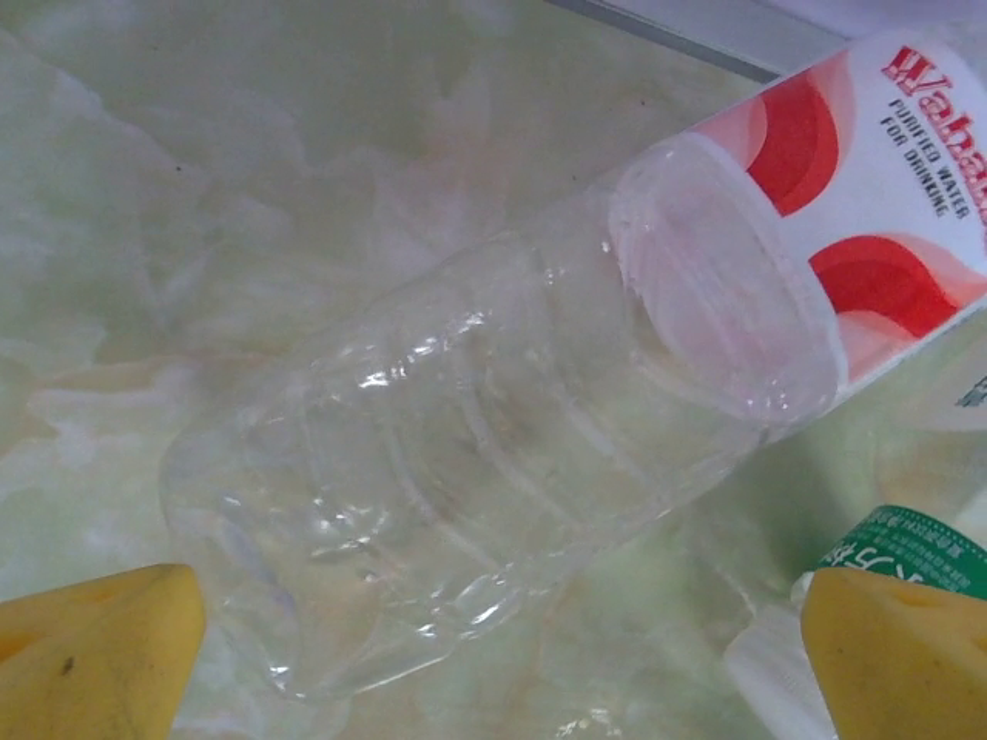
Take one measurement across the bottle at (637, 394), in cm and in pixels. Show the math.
Actual size ≈ 8.8 cm
Edge pixels: (537, 217), (695, 495)
Apparent size = √((695 - 537)² + (495 - 217)²) = 320 px
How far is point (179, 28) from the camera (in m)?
0.140
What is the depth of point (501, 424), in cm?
15.2
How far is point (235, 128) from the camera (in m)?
0.142
